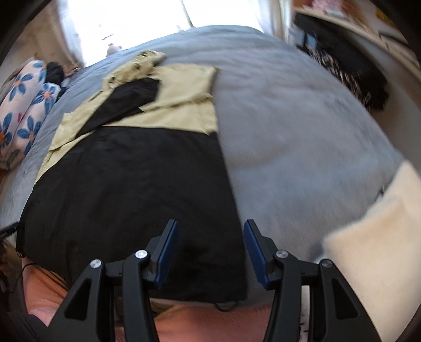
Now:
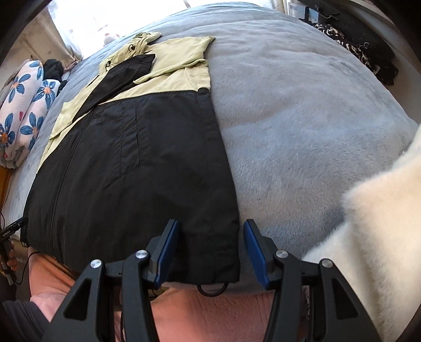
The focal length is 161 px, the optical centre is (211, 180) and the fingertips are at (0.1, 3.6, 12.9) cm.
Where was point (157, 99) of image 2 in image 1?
[168, 136]
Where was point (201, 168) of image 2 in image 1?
[213, 211]
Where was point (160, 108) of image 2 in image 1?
[172, 147]
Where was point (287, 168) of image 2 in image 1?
[282, 212]
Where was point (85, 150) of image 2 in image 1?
[93, 174]
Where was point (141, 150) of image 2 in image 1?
[157, 189]
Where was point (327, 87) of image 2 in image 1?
[321, 130]
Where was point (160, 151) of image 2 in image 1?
[175, 193]
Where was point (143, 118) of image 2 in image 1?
[155, 155]
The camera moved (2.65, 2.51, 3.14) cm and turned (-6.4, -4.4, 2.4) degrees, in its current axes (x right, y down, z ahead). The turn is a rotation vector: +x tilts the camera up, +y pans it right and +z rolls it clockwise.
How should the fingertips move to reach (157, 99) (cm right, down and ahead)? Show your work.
Same point in image 1: (168, 136)
Lens distortion: too large to triangulate
Estimated depth ≈ 20.7 cm
Right of the camera ≈ -7.9 cm
Down from the camera ≈ -12.1 cm
From the fingertips = (right, down, depth) - fingertips = (-7.9, -12.1, 20.7) - (0.1, 3.6, 12.9) = (-8.0, -15.7, 7.8) cm
If I closed now, would that point be between the fingertips? no
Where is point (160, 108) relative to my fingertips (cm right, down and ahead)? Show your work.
Same point in image 1: (172, 147)
Lens distortion: too large to triangulate
Estimated depth ≈ 19.4 cm
Right of the camera ≈ -6.9 cm
Down from the camera ≈ -9.7 cm
From the fingertips = (right, down, depth) - fingertips = (-6.9, -9.7, 19.4) - (0.1, 3.6, 12.9) = (-7.0, -13.3, 6.5) cm
If I closed now, would that point be between the fingertips? no
